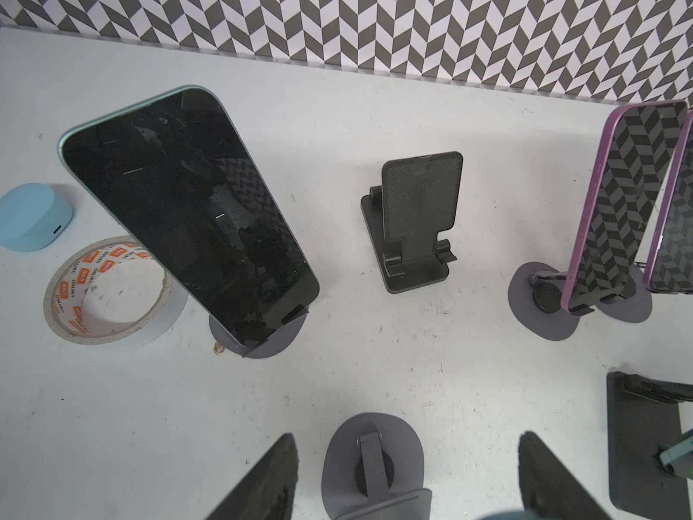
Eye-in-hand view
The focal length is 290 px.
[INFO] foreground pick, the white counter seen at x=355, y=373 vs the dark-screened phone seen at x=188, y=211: dark-screened phone
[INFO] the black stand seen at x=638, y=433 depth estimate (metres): 0.22
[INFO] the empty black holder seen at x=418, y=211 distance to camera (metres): 0.25
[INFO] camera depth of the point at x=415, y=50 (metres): 0.44
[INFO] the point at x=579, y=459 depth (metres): 0.22
